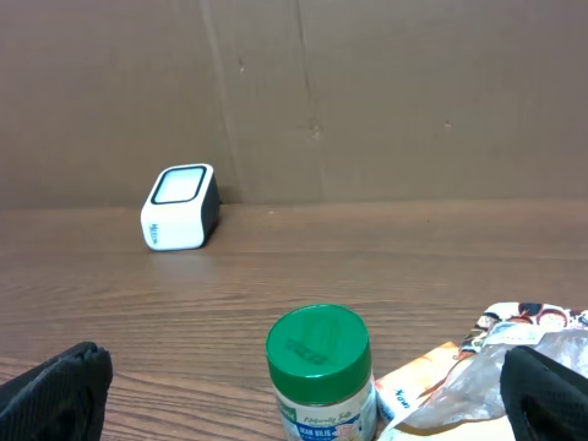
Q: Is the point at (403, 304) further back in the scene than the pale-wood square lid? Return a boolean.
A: Not visible
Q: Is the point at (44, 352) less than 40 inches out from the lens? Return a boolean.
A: True
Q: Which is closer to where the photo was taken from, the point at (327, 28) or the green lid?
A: green lid
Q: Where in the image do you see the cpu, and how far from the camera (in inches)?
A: Can't see any cpu
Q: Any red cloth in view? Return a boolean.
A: False
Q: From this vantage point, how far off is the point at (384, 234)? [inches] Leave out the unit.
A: 20.9
